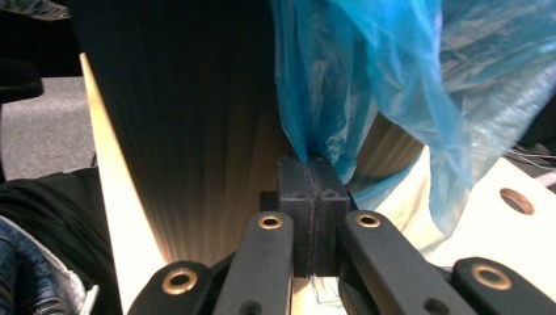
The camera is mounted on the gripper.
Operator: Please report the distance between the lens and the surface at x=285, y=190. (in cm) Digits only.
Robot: 8.3
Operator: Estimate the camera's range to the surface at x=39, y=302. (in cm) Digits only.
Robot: 24.1
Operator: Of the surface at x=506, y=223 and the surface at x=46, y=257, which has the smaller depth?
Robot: surface at x=46, y=257
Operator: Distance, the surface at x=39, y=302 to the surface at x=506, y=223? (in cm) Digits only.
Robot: 53.3
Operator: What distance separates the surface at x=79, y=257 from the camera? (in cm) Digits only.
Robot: 30.5
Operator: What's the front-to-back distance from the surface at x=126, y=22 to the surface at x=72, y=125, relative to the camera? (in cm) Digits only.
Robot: 116.1
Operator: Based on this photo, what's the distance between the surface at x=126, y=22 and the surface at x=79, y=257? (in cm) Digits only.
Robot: 31.6
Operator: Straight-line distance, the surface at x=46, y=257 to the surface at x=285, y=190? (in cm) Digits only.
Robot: 33.0
